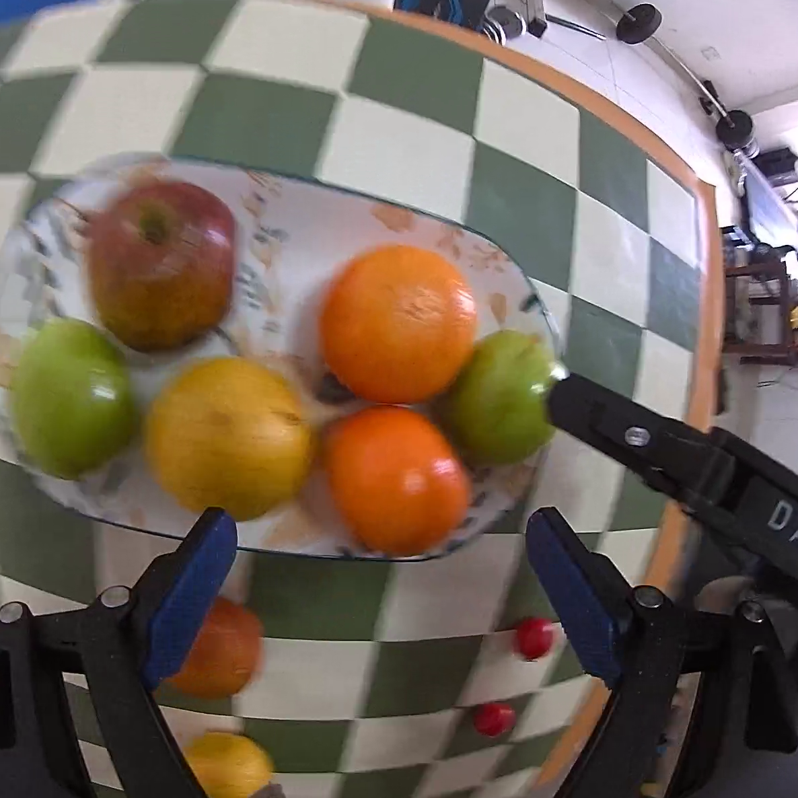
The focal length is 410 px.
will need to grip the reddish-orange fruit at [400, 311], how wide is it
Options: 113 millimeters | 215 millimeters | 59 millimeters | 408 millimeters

59 millimeters

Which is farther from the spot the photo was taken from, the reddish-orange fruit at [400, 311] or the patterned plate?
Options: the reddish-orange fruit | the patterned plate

the patterned plate

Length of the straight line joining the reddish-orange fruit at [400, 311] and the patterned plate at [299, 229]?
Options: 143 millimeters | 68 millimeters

68 millimeters

